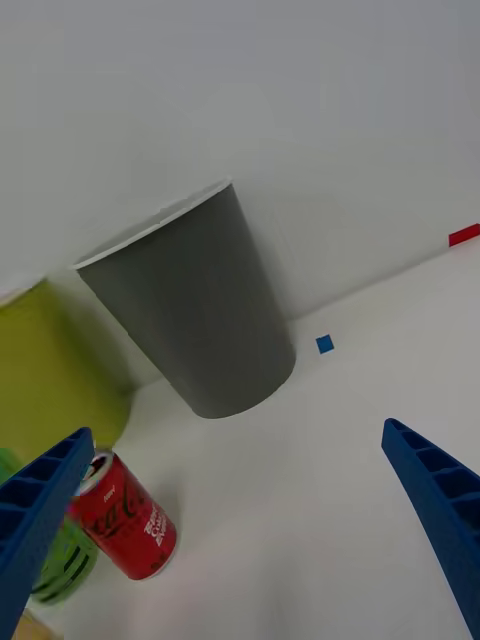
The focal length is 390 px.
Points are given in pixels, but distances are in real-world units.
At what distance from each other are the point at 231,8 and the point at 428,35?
23.5cm

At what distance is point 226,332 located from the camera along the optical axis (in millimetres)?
417

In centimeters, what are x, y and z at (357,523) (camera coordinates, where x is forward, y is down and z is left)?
(27.6, 14.4, -8.4)

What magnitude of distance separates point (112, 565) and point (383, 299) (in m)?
0.43

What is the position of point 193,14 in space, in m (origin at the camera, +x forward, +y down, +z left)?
(0.448, -0.354, 0.052)

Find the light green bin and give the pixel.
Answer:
(45, 375)

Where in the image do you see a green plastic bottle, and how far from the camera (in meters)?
(55, 572), 0.330 meters

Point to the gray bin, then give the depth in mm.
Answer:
(195, 312), 399 mm

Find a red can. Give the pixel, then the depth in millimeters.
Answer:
[125, 516], 286 millimeters

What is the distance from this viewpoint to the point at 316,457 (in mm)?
345

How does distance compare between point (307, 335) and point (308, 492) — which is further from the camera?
point (307, 335)

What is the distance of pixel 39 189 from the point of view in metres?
0.52

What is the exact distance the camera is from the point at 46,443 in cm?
46.8

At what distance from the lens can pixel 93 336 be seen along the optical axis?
0.61m

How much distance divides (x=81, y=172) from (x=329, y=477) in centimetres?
47.0

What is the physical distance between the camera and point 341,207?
543mm

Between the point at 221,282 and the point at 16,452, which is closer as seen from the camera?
the point at 221,282

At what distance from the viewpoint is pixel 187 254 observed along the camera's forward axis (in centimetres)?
37.3

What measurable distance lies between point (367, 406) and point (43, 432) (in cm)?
37.1

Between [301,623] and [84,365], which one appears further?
[84,365]

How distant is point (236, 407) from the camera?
0.45 m
